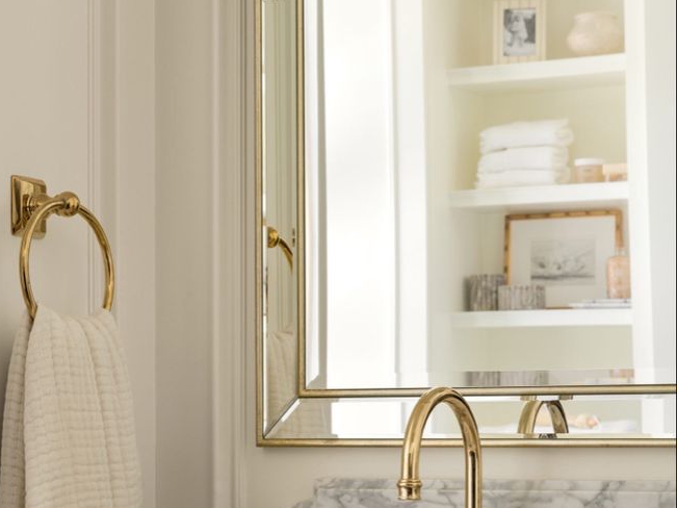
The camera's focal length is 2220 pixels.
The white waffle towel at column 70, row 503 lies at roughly 2.44 metres from the camera.
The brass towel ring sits 2.49 metres from the camera.
